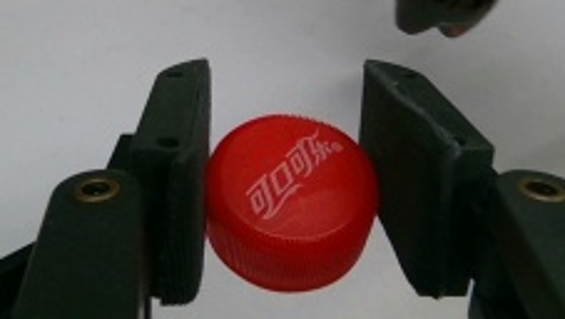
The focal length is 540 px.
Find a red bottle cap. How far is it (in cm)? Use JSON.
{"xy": [289, 205], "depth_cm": 9.0}
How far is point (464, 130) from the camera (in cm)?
8.1
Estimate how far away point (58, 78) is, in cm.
28.1
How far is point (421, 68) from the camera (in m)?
0.350
